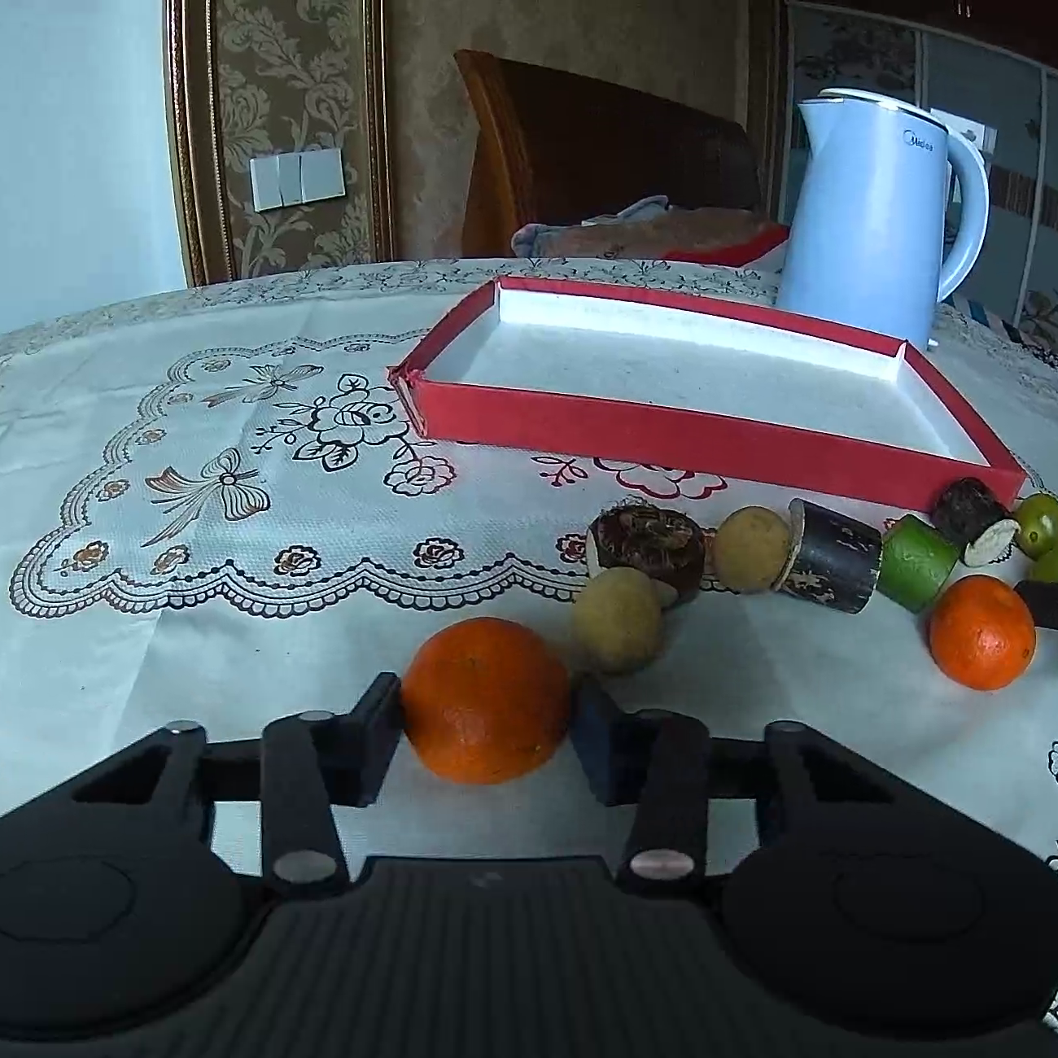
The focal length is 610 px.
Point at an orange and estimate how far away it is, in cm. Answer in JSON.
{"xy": [483, 692], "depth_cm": 13.0}
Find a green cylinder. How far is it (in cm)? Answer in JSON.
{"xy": [913, 574], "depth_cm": 18.3}
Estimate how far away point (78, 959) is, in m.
0.04
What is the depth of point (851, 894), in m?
0.05
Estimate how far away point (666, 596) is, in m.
0.19
